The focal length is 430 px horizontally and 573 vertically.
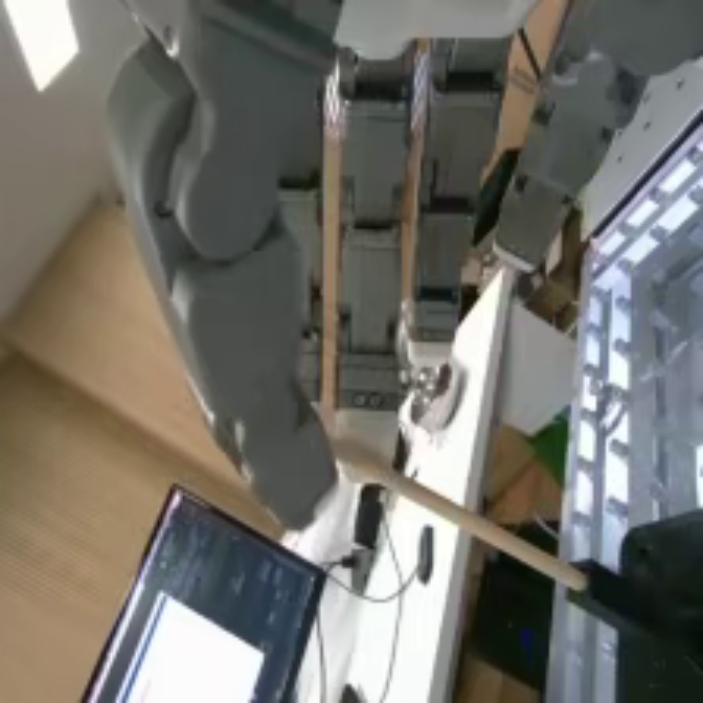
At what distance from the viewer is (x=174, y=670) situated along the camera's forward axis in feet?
2.415

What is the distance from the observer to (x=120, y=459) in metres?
2.411

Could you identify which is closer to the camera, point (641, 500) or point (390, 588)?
point (641, 500)

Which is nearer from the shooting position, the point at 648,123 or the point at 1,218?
the point at 648,123

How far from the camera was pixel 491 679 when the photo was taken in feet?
4.913

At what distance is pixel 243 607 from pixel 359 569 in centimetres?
23.3

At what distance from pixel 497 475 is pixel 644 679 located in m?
1.965

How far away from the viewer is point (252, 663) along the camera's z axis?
744mm

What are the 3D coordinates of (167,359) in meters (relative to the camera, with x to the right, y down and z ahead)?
(-1.079, 0.040, 2.458)

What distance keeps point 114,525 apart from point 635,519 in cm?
263.6

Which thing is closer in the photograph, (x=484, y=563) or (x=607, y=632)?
(x=607, y=632)

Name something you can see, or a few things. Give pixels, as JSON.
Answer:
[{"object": "chopstick", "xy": [456, 513]}]

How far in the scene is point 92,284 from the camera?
2520 mm

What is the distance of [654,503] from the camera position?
20.0 cm

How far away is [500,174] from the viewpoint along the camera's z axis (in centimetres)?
215.5

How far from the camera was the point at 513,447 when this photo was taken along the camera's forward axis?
1949 millimetres

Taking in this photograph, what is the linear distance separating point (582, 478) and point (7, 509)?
284.4 centimetres

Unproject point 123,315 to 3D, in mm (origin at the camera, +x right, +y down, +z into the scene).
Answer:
(-1353, -152, 2492)
